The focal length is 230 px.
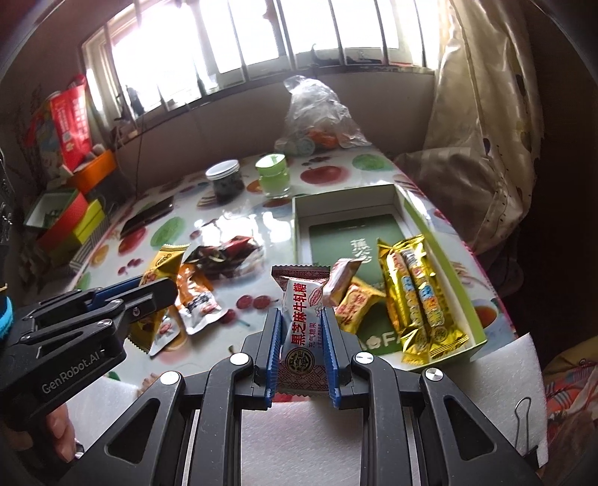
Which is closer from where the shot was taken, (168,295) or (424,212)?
(168,295)

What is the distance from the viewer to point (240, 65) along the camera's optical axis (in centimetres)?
48.4

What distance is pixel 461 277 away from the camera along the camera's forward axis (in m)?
0.205

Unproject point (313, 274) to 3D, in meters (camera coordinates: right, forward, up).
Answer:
(0.009, 0.134, -0.012)

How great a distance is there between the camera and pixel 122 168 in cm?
59.8

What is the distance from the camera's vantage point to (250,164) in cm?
56.3

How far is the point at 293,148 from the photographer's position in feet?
1.748

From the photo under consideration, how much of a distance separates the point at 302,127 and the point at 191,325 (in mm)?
481

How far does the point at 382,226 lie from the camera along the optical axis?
28.5 centimetres

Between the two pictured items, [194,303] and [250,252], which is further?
[250,252]

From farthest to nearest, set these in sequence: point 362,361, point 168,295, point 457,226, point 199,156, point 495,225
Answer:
point 199,156 > point 457,226 > point 495,225 > point 168,295 > point 362,361

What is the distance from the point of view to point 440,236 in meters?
0.255

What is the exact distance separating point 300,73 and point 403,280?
625 millimetres

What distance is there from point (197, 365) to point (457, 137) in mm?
809

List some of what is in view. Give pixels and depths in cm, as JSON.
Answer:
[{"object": "yellow packet", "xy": [354, 302], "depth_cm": 19.5}, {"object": "green box", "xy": [430, 242], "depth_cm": 21.7}, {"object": "long gold bar pack", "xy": [419, 295], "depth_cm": 18.9}]

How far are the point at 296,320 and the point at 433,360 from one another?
0.432ft

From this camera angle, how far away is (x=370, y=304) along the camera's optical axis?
199 mm

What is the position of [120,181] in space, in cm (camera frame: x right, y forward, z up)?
(-64.1, 61.7, 26.5)
